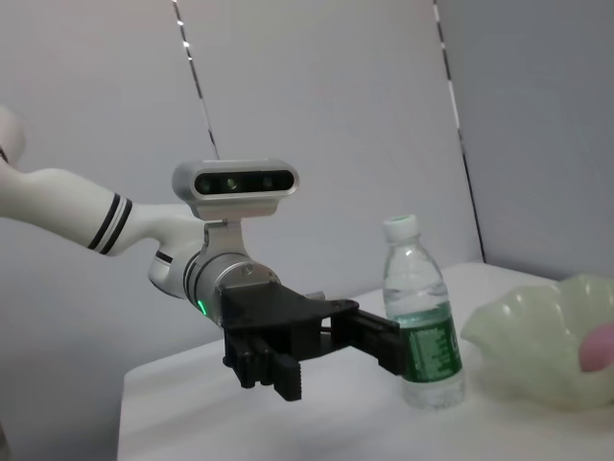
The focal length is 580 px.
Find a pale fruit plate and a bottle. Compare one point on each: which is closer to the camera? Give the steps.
Pale fruit plate: at (531, 331), depth ~ 60.3 cm
Bottle: at (416, 302), depth ~ 52.4 cm
Comparison: 52.4 < 60.3
Answer: bottle
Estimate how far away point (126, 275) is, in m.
0.865
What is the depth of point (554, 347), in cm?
58.9
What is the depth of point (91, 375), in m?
0.868
